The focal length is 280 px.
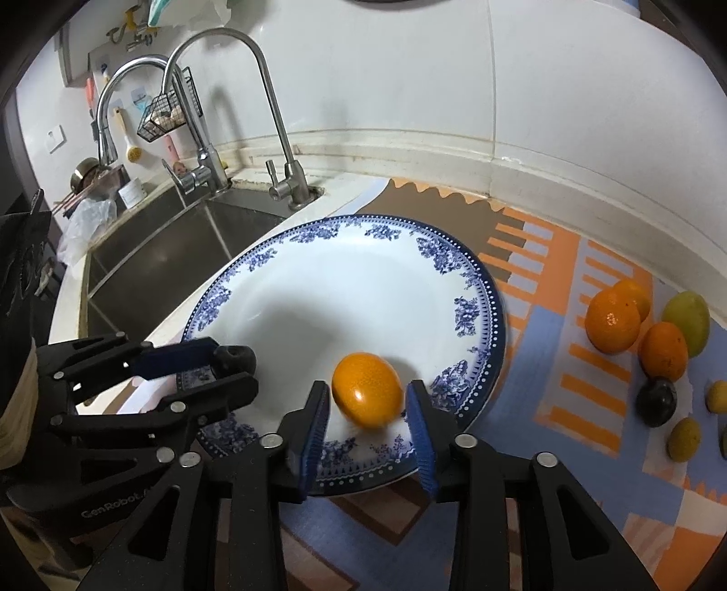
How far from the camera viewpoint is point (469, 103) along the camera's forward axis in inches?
8.29

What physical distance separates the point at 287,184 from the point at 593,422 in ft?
1.21

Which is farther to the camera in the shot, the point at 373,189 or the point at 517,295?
the point at 373,189

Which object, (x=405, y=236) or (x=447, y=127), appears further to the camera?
(x=447, y=127)

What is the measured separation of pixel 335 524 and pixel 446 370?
0.09m

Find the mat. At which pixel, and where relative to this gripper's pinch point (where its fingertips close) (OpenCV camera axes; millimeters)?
[545,346], offset (107, -17, 15)

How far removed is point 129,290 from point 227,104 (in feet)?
1.37

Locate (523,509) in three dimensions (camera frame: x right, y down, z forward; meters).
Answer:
(0.044, 0.056, 0.055)

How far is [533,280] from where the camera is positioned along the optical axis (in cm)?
17.9

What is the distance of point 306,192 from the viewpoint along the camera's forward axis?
13.16 inches

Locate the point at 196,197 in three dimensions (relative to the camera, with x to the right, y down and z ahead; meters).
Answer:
(-0.373, -0.252, 0.488)

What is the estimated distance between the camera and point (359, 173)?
34.9 centimetres

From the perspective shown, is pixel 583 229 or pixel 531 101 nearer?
pixel 531 101

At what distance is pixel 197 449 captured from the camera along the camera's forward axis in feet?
0.42

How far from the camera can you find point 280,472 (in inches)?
2.67

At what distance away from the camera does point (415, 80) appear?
0.22 m

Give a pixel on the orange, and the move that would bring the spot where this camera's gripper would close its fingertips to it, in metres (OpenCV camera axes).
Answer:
(367, 389), offset (-0.001, -0.004, -0.013)

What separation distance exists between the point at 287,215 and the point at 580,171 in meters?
0.34

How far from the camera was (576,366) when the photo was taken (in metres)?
0.13
